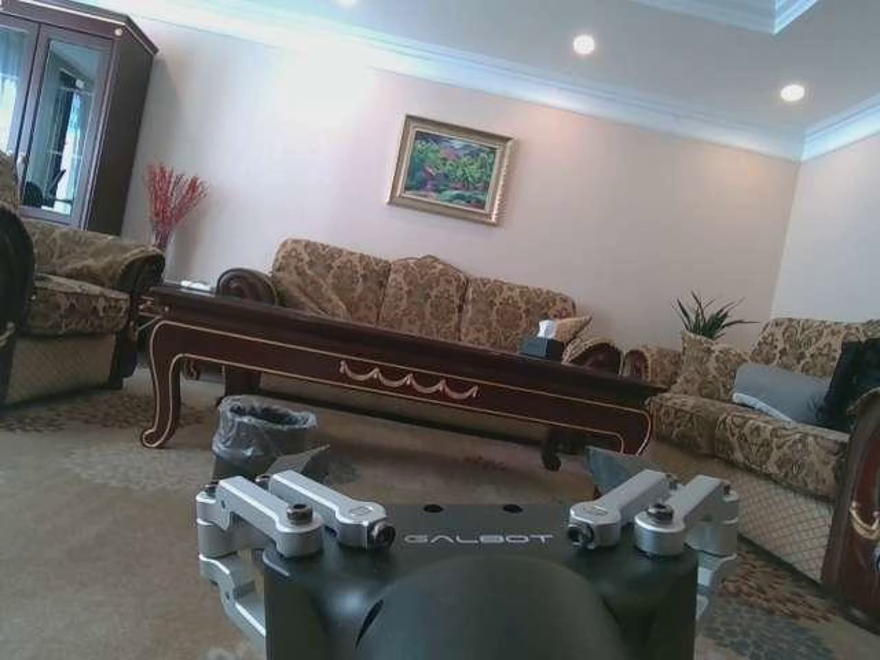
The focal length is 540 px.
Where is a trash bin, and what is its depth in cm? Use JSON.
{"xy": [257, 432], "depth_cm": 122.2}
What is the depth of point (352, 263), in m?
3.57
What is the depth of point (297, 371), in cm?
173.5
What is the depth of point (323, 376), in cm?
174.1
